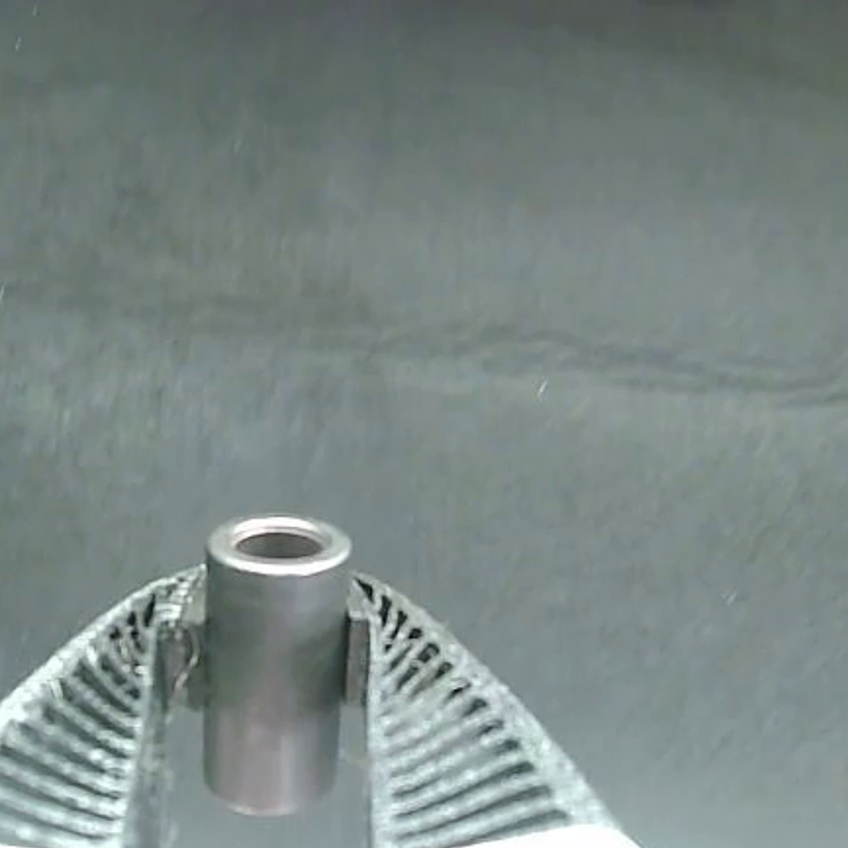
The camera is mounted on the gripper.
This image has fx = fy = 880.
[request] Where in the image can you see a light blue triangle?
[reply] The camera can't see the light blue triangle from here.
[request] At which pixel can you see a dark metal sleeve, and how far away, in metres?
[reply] 277,684, 0.12 m
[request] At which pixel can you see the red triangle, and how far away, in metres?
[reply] I can't answer that: there isn't a red triangle in the photo.
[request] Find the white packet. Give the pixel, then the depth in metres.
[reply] I can't answer that: there isn't a white packet in the photo.
